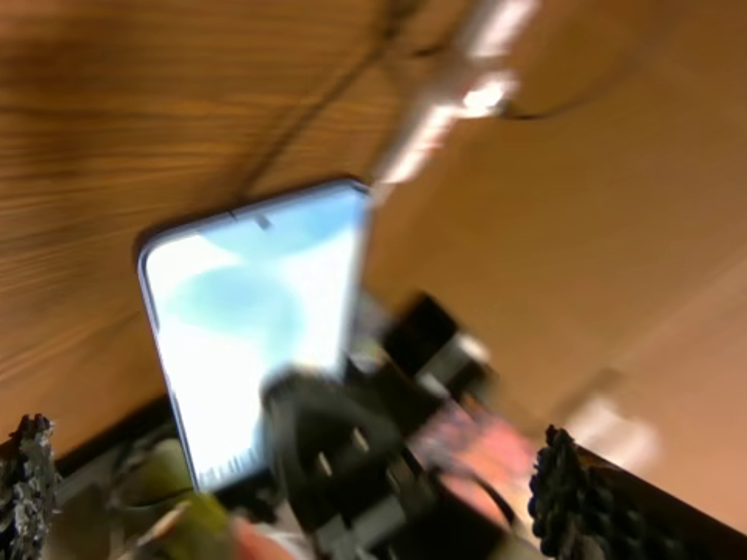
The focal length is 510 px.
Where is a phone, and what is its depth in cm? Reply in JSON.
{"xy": [249, 271], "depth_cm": 16.1}
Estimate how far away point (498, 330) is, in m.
0.958
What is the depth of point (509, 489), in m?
1.050
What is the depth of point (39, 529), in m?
0.090
